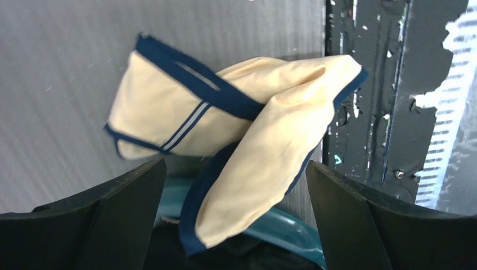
[request] Does the beige navy-trimmed underwear @ [169, 112] appear on the left or right relative to the tool tip? Reply in plain English.
[reply] Relative to the gripper, the beige navy-trimmed underwear @ [169, 112] is on the left.
[request] fingertips to the beige navy-trimmed underwear @ [169, 112], forward component along the approach axis only? Reply in plain English.
[reply] Moving straight along its axis, the tool tip reaches the level of the beige navy-trimmed underwear @ [169, 112] after 6.2cm.
